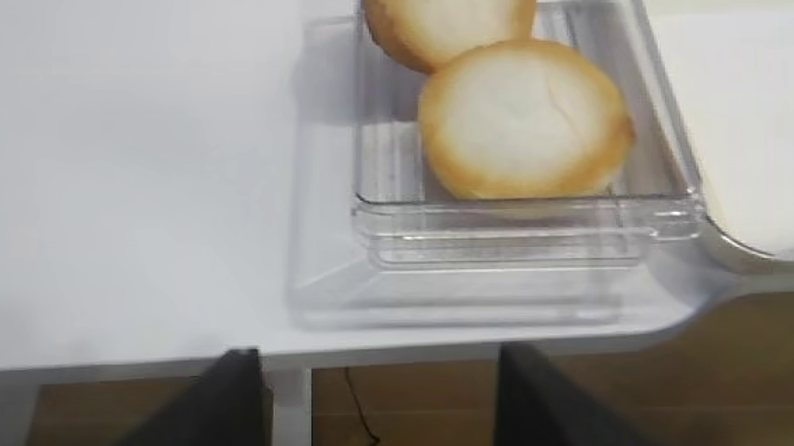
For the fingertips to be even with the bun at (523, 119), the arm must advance 20.6cm.
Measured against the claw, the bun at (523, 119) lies right.
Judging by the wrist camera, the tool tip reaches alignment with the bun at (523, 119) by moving up.
